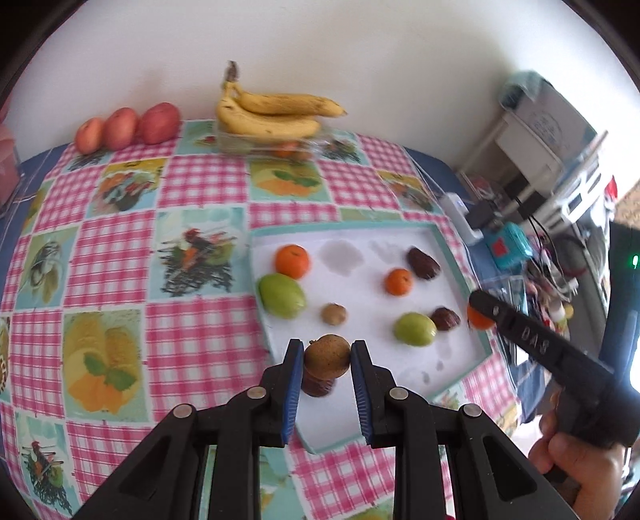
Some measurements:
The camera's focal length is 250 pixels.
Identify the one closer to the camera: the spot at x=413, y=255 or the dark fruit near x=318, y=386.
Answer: That would be the dark fruit near x=318, y=386.
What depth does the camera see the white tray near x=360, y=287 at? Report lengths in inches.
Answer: Maybe 11.5 inches.
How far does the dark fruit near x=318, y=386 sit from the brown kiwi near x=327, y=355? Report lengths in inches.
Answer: That's roughly 3.9 inches.
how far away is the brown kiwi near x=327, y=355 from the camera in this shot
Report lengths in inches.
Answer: Estimated at 4.6 inches.
